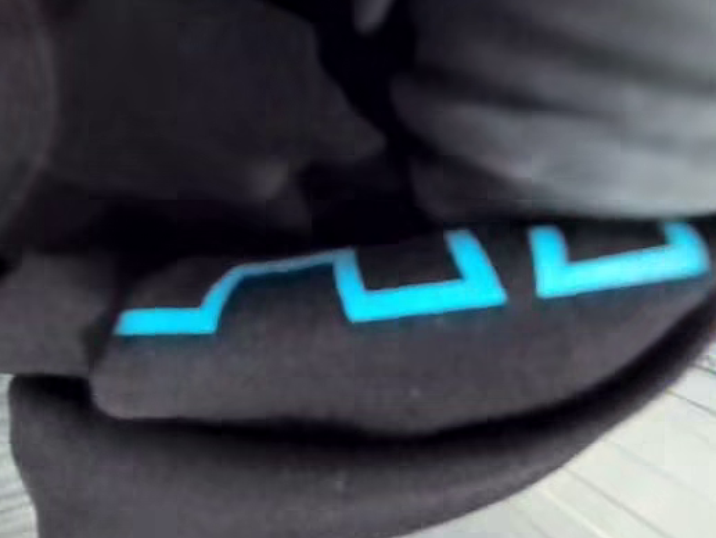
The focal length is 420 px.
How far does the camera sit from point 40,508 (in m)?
0.075

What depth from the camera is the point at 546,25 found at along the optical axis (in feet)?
0.144

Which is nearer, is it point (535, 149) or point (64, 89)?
point (535, 149)

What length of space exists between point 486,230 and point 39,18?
99 millimetres

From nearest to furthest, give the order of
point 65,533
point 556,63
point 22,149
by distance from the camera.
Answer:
1. point 556,63
2. point 65,533
3. point 22,149

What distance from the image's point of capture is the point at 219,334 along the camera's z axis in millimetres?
63

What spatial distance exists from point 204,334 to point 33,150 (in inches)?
2.82

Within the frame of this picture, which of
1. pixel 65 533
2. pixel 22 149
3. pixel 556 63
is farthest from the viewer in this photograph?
pixel 22 149

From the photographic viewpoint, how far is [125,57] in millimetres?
89

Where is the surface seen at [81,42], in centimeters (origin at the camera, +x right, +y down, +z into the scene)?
(-5.7, -4.7, 8.9)

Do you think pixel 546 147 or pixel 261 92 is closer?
pixel 546 147

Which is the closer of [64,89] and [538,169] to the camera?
[538,169]

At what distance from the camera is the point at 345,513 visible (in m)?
0.061

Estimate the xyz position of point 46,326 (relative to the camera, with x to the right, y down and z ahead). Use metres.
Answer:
(-0.053, 0.010, 0.073)

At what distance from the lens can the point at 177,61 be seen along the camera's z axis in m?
0.088

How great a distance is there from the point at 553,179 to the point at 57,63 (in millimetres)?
102

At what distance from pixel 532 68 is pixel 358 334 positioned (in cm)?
4.0

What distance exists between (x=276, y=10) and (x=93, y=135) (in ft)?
0.163

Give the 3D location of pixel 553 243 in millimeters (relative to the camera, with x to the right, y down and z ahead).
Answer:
(26, -3, 55)

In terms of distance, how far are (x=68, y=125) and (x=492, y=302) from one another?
99 mm

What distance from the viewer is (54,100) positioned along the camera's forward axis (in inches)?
3.71

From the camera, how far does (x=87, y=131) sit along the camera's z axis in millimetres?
96

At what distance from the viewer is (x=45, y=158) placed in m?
0.098
